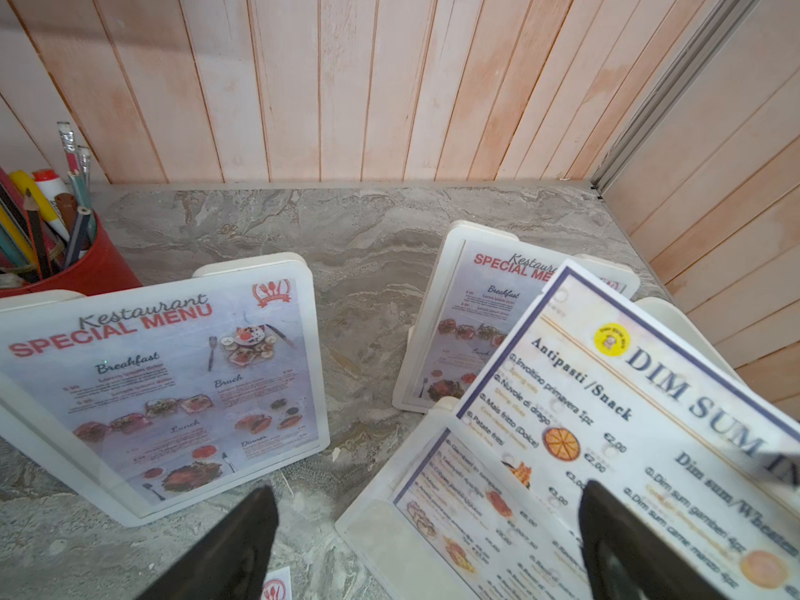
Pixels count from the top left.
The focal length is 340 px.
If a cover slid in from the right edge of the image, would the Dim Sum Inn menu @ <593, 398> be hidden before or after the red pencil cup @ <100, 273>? Before
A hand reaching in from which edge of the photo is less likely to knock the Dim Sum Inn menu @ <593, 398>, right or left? Left
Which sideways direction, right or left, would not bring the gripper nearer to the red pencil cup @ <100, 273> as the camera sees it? Right
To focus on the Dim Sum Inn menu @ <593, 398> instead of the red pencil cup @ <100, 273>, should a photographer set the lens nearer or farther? Nearer
